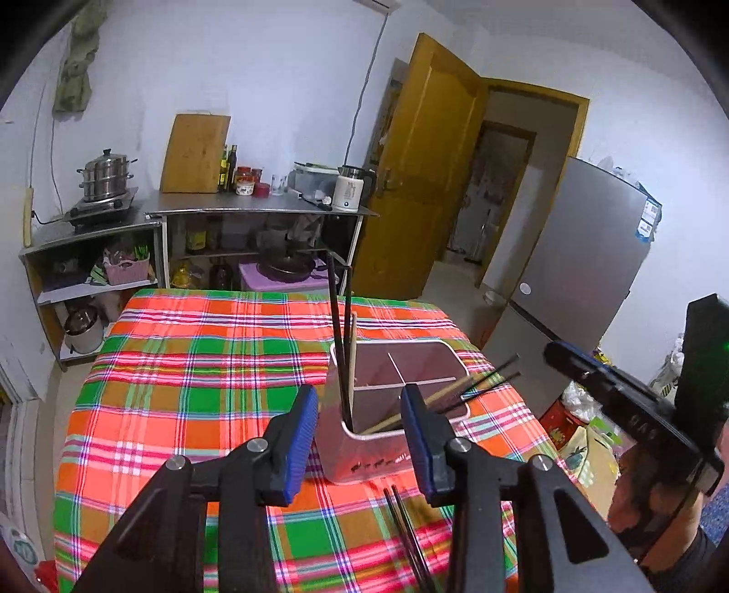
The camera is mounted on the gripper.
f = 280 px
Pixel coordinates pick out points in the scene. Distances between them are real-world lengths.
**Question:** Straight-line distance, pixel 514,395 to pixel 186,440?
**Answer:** 55.7 cm

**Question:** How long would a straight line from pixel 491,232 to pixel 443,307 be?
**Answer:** 202.9 cm

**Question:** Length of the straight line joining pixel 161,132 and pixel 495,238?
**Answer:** 323.9 cm

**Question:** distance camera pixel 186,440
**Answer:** 26.5 cm

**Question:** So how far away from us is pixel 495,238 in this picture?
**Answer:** 287.2 cm

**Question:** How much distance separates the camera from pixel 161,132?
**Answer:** 92.1 cm

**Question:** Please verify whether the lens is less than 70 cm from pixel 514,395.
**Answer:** yes

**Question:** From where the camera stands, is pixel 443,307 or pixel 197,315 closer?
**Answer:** pixel 197,315

